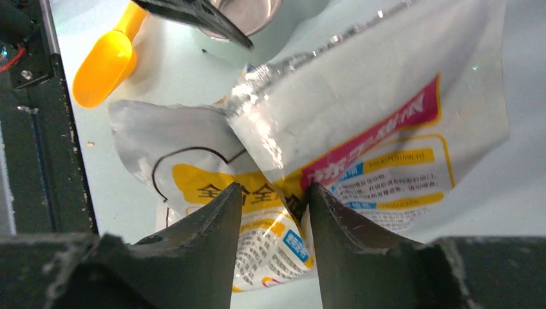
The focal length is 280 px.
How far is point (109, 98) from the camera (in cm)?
43.6
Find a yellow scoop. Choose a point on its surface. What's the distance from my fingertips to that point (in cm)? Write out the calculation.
Where the fingertips would meet: at (274, 188), depth ≈ 14.9 cm
Yellow scoop: at (109, 64), depth ≈ 40.5 cm
Ahead = object depth − fingertip depth = 40.5 − 14.9 = 25.6 cm
Right of the fingertips ≈ -24.4 cm
Down from the fingertips ≈ -15.1 cm
Distance = √(ahead² + right² + down²) = √(25.6² + (-24.4)² + (-15.1)²) = 38.5 cm
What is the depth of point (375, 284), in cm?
5.4
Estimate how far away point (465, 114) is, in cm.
16.2
